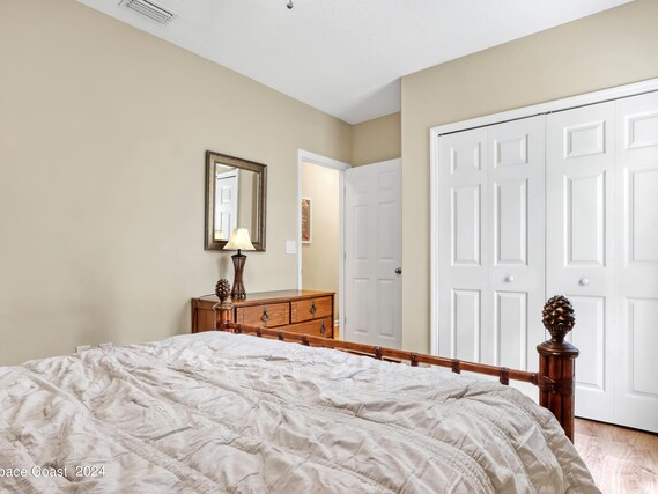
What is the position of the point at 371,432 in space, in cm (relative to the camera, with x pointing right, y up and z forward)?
(9, -38, 84)

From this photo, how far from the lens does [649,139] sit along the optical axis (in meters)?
2.53

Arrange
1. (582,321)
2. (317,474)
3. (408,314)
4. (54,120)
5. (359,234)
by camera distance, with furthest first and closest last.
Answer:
1. (359,234)
2. (408,314)
3. (582,321)
4. (54,120)
5. (317,474)

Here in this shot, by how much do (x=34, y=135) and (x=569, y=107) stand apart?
3.36 m

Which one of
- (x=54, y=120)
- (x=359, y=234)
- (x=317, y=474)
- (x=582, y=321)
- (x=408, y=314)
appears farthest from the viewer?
(x=359, y=234)

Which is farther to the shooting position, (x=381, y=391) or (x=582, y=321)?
(x=582, y=321)

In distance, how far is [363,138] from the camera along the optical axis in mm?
4650

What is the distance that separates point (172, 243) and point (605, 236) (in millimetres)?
2927

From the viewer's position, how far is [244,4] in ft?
8.12

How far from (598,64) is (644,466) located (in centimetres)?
239

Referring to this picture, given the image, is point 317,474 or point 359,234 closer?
point 317,474

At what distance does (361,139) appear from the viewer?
15.3ft

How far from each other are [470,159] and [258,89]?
6.32 feet

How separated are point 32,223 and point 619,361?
361 cm

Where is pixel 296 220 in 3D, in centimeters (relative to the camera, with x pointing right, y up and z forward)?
(-33, 26, 396)

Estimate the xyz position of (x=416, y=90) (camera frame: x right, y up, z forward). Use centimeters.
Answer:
(75, 134, 347)

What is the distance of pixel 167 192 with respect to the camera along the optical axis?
285 centimetres

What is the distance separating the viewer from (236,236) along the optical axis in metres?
3.11

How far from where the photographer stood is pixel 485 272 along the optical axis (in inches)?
122

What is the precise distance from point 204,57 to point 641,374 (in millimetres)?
3723

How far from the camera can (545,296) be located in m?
2.85

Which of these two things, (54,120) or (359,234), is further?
(359,234)

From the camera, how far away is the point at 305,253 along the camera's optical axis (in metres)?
5.57
